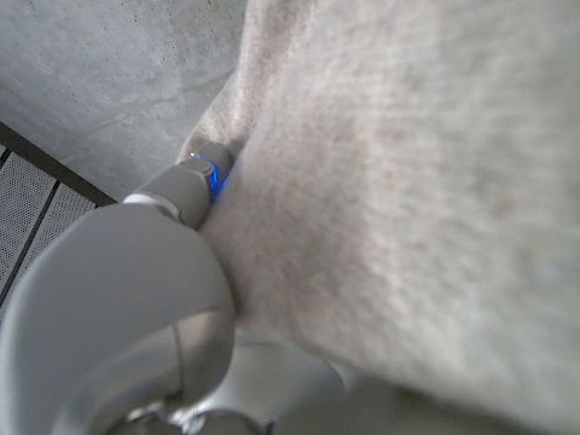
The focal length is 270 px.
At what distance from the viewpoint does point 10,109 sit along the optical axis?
35.66 inches

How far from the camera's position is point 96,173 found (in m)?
1.22

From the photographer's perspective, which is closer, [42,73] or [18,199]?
[42,73]

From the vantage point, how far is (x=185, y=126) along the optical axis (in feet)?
3.39

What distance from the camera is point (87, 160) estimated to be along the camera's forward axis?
1.15 m

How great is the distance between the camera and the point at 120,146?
1.09 metres

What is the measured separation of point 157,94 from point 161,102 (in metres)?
0.03

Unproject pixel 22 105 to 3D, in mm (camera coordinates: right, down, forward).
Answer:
(-994, -382, 898)

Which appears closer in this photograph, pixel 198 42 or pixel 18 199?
pixel 198 42

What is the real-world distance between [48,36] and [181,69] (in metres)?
0.38

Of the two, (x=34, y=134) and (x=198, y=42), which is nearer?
(x=198, y=42)

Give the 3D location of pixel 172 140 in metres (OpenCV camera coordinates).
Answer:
(-0.499, -0.295, 1.085)

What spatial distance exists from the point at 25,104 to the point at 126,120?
350 mm

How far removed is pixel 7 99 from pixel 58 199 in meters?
0.40

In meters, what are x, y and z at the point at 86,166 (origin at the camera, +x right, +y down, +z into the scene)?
(-0.972, -0.225, 1.180)

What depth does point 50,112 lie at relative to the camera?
93.2 cm

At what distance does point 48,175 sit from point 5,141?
18.1 cm

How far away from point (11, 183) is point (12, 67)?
1.366 ft

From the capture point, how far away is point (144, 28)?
739 mm

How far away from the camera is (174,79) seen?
0.87m

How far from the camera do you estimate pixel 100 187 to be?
51.95 inches
